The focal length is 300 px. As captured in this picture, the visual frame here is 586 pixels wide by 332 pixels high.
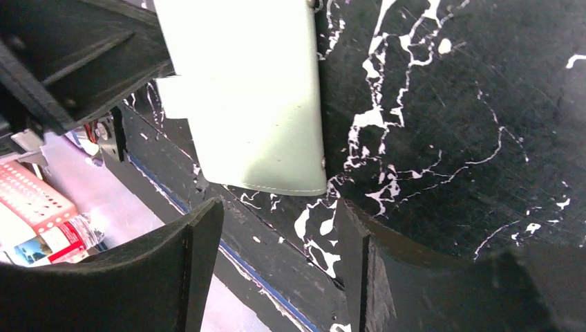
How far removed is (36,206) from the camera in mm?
585

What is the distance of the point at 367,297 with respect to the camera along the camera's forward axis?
0.304 ft

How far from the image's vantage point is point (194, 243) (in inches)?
4.18

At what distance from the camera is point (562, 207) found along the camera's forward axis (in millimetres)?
101

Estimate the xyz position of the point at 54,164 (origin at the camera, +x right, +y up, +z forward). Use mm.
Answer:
(-463, 8, 575)

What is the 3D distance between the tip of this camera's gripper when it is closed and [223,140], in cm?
4.5

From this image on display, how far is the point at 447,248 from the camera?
0.133m

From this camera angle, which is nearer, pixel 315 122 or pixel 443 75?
pixel 443 75

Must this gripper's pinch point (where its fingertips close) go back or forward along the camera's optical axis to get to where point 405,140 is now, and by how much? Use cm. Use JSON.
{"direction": "back", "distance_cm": 2.4}

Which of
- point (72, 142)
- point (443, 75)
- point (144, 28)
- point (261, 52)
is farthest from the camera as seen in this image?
point (72, 142)

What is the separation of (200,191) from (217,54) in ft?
0.463

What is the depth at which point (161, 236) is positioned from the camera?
0.092 m

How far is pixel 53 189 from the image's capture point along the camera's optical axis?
0.633 m

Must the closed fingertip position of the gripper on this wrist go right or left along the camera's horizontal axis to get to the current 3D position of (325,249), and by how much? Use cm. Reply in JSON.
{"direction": "right", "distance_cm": 2.8}

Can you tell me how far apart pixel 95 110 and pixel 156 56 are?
0.138ft

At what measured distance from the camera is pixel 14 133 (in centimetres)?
11.9

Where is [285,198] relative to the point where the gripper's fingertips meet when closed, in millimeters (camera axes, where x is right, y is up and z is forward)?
(3, -1, 39)

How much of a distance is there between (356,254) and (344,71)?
0.076m

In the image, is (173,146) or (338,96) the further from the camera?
(173,146)

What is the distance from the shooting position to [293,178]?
15.3 cm

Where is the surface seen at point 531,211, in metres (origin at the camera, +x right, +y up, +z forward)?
(0.086, -0.015, 0.107)

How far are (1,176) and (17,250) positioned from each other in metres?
0.273

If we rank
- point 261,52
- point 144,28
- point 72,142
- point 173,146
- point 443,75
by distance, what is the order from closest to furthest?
point 443,75, point 261,52, point 144,28, point 173,146, point 72,142

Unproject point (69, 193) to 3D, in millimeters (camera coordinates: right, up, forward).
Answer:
(-452, -49, 598)

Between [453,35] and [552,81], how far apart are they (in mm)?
32

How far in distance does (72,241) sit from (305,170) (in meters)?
0.551

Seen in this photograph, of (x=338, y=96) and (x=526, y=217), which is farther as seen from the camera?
(x=338, y=96)
